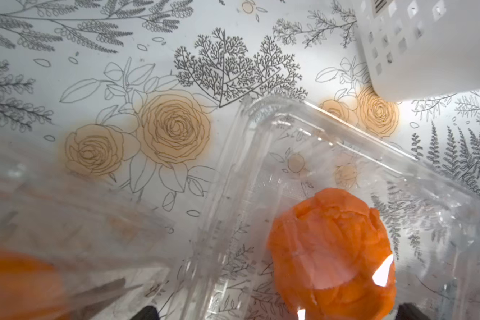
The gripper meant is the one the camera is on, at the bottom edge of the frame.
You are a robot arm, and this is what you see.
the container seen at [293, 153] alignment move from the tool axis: 1.3 centimeters right and 2.9 centimeters up
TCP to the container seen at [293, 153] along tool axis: 8.9 centimeters
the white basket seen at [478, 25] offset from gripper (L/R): 7.6 centimeters right
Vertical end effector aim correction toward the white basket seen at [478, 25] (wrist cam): up
